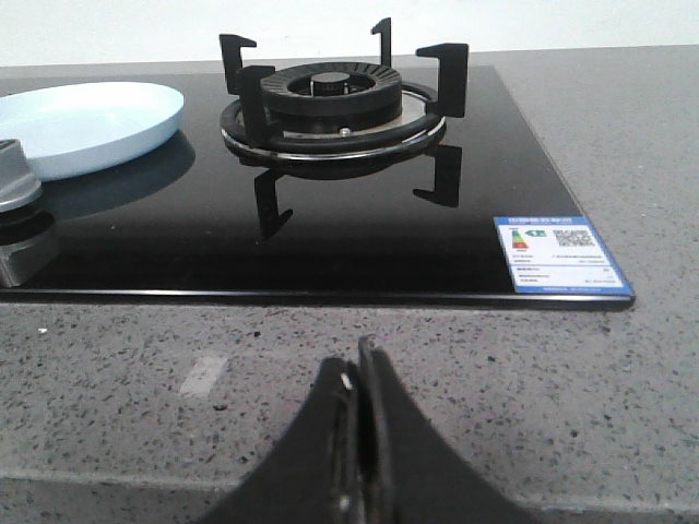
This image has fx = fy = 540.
the label along-axis offset from the jaw tips ... 5 inches
the label left/right from fingers ... 4 inches right
